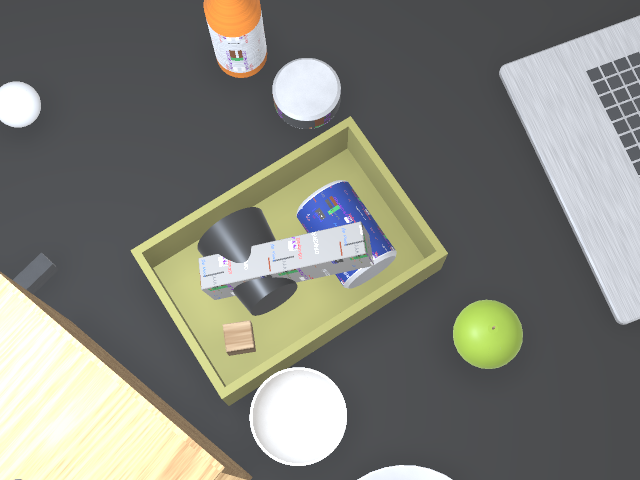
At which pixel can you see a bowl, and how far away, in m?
(298, 416), 1.104 m

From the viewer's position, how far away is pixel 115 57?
4.046ft

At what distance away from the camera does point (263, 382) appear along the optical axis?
1083 mm

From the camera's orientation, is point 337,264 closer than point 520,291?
Yes

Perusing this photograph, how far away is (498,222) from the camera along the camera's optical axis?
1.17 m

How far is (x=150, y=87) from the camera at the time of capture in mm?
1221

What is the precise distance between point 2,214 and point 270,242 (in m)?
0.36

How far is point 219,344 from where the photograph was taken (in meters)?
1.13

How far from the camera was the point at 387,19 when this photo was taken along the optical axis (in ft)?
4.08

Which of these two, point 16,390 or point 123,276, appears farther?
point 123,276

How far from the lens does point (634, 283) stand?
44.59 inches

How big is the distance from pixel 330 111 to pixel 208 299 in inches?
10.79

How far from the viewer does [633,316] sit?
1122 mm

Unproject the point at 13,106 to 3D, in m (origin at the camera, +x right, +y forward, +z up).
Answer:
(-0.372, 1.159, 0.162)

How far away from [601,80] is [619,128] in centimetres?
6.7

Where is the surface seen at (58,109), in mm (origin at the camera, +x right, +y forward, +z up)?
(-332, 1215, 166)

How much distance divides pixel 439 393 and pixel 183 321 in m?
0.31

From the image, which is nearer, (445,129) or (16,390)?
(16,390)
